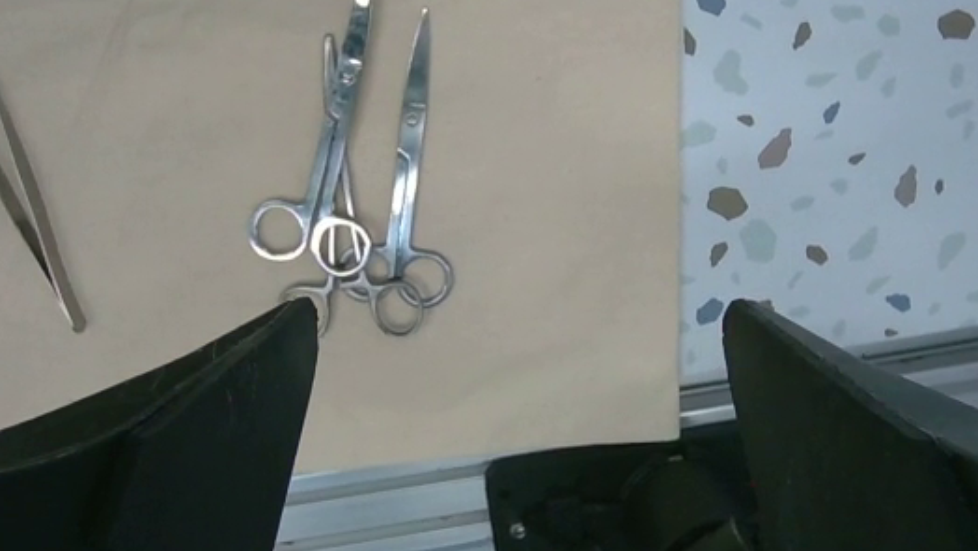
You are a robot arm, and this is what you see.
Query: The thin silver instrument at pixel (32,223): still ahead of the fingertips after they advance 7 centimeters in the direction they face?
Result: Yes.
Query: With respect to the gripper, is the thin silver instrument at pixel (32,223) located on the left or on the right?
Result: Left.
